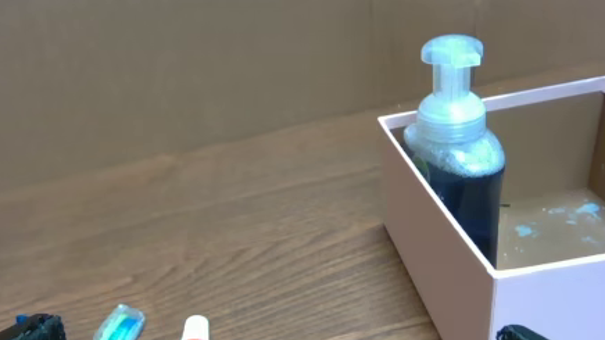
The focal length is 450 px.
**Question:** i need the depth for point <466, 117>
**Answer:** 27 centimeters

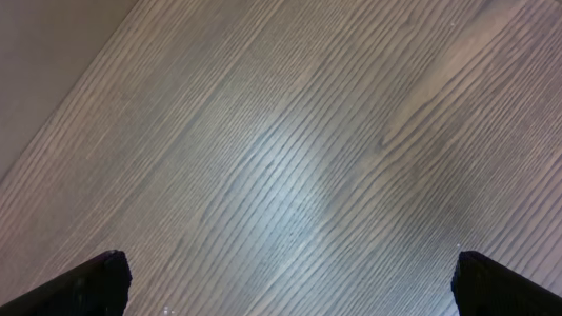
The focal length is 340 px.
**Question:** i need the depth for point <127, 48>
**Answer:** 46 centimeters

